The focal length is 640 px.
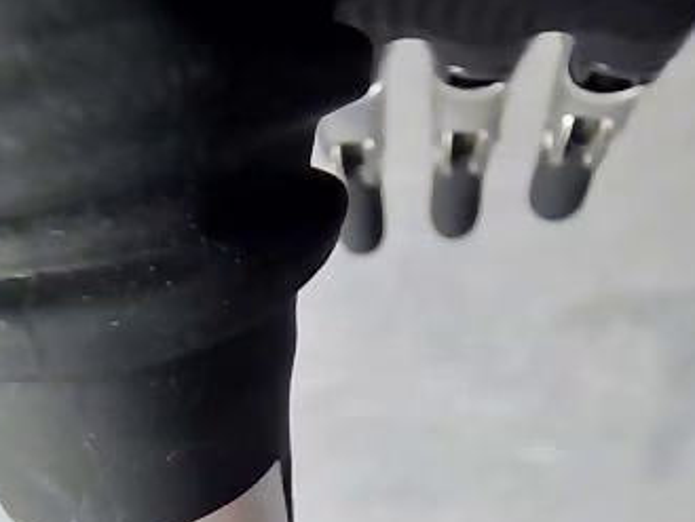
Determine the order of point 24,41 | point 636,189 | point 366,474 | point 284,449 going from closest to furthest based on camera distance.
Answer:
point 24,41, point 284,449, point 366,474, point 636,189

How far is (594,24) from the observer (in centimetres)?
9.0

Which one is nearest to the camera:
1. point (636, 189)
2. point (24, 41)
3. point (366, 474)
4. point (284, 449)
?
point (24, 41)

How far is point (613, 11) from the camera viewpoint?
87 millimetres

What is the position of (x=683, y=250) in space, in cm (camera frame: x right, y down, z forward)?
(22.5, -0.8, 41.3)

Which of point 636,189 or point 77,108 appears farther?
point 636,189

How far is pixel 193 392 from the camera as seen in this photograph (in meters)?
0.063

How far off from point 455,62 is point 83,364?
0.102m

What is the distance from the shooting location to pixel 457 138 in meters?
0.165

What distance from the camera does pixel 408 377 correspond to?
345 millimetres

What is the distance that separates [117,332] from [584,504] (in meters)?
0.308

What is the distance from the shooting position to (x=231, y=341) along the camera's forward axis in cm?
6.3

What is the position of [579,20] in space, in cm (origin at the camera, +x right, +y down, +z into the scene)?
(3.2, -3.3, 8.8)

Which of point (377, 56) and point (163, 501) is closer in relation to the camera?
point (163, 501)

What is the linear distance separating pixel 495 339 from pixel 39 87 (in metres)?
0.335

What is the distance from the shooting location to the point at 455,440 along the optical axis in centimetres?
32.4

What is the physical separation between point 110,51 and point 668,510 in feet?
1.127

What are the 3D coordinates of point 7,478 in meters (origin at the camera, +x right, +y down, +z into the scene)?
(-0.033, 0.022, 0.066)

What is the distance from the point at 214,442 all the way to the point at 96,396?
0.043 ft

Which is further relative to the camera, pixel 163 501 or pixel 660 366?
pixel 660 366

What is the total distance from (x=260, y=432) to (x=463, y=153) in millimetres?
116

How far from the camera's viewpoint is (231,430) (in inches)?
2.68

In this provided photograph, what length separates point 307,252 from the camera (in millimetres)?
66
